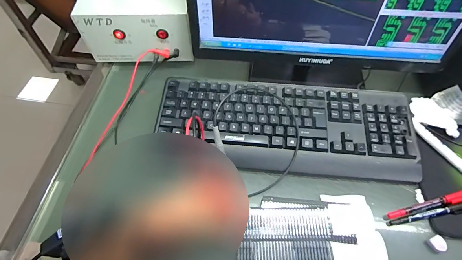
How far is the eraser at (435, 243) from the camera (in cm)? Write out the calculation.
Edge pixels: (433, 236), (444, 251)
Real size ≈ 2.8 cm
Size in pixels = sqrt((444 - 433)^2 + (251 - 236)^2) = 19 px
Focal length ≈ 270 px
Depth = focal length * real size / size in pixels = 270 * 2.8 / 19 = 39.8 cm
